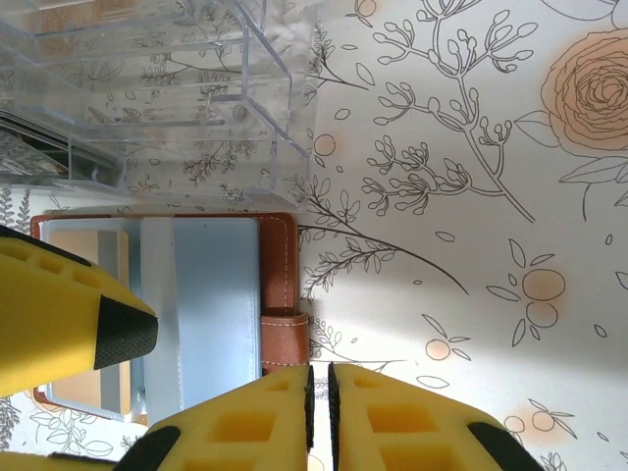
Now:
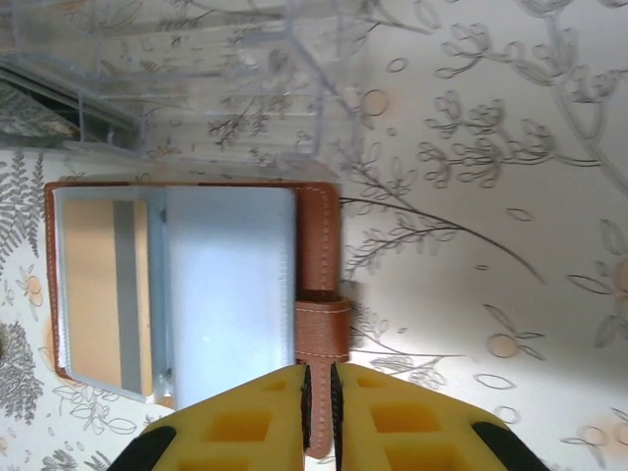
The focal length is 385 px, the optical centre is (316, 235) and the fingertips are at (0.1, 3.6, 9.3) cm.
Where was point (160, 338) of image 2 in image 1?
[138, 357]
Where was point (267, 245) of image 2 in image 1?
[236, 268]
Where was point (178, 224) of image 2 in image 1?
[156, 251]
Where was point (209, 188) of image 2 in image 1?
[184, 219]
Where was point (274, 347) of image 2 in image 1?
[243, 359]
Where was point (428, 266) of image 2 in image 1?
[373, 283]
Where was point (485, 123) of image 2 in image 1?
[414, 161]
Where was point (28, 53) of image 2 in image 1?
[25, 103]
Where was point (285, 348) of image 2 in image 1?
[254, 358]
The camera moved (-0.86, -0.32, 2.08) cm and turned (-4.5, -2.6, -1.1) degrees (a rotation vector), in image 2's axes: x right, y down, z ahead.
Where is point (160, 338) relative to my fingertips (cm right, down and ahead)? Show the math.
In image 1: (138, 357)
Lens distortion: small
With the camera's turn undone = (138, 357) rotated by (4.5, 2.6, 1.1) degrees = (160, 319)
Shift in y = 319 - 338 = -19 px
Pixels from centre = 319 - 235 = 84 px
Depth = (focal length * move down - pixels from centre * move ahead) / shift = (385 * (-0.32) - 84 * 2.08) / (-19) = (-123.2 - 174.72) / (-19) = -297.92 / (-19) = 15.7 cm
Right of the camera = (x - centre x) * depth / focal length = (160 - 316) * 15.7 / 385 = -6.4 cm
Down from the camera = (y - centre y) * depth / focal length = (338 - 235) * 15.7 / 385 = 4.2 cm
Offset = (right, down, depth) - fingertips = (-6.4, 4.2, 15.7) - (0.1, 3.6, 9.3) = (-6.5, 0.6, 6.4) cm
If I closed now, would that point be between the fingertips? no
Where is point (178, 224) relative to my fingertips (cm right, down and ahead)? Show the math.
In image 1: (156, 251)
Lens distortion: small
With the camera's turn undone = (156, 251) rotated by (4.5, 2.6, 1.1) degrees = (176, 218)
Shift in y = 218 - 224 = -6 px, too small to triangulate
Depth by eye ≈ 15.3 cm
Right of the camera = (x - centre x) * depth / focal length = (178 - 316) * 15.3 / 385 = -5.5 cm
Down from the camera = (y - centre y) * depth / focal length = (224 - 235) * 15.3 / 385 = -0.4 cm
Offset = (right, down, depth) - fingertips = (-5.5, -0.4, 15.3) - (0.1, 3.6, 9.3) = (-5.6, -4.0, 6.0) cm
If I closed now, would that point be between the fingertips? no
